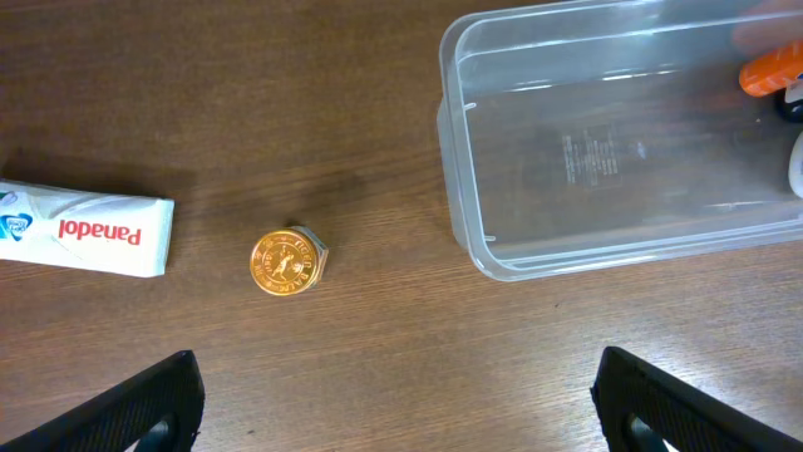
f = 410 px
[request] What direction, left or right, puts the gripper in line with the container at (615, 151)?
[reply] right
[request] How far does the hand have to reach forward to get level with the container at (615, 151)? I need it in metres. Leave out the unit.
[reply] 0.227
